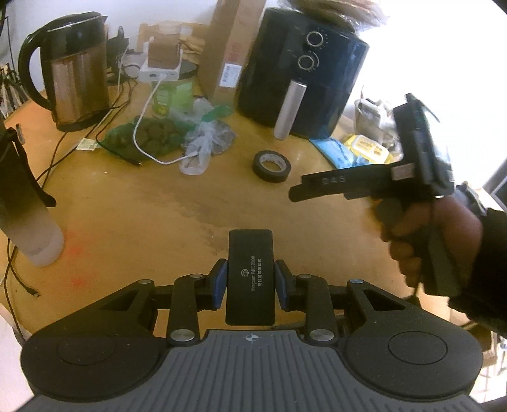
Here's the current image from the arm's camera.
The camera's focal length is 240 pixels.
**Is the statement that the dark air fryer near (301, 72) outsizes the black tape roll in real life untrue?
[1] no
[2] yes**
1

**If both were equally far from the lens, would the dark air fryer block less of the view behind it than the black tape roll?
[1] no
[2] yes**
1

